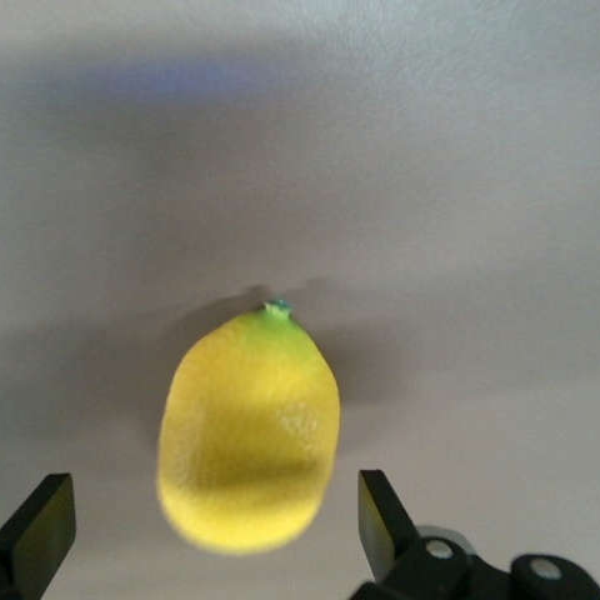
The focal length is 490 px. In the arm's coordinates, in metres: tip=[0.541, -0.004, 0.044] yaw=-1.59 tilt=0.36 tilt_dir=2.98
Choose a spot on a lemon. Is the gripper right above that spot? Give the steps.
Lemon: pixel (250, 431)
Spot straight below the gripper: (217, 478)
Gap right in the image ≈ 0.012 m
Gap up in the image ≈ 0.025 m
Image right, in the arm's axes = (cos(yaw), sin(yaw)) = (cos(-1.59), sin(-1.59)) = (-0.019, -1.000)
Image up, in the arm's axes = (-sin(yaw), cos(yaw)) = (1.000, -0.019)
Move = gap right × image right + gap up × image up = 0.012 × (-0.019, -1.000) + 0.025 × (1.000, -0.019) = (0.025, -0.012) m
New position = tip + move = (0.541, -0.004) + (0.025, -0.012) = (0.566, -0.016) m
Length of the move = √(0.025² + (-0.012)²) = 0.028 m
Lined up (within 0.02 m)? 0.028 ≥ 0.02, so no
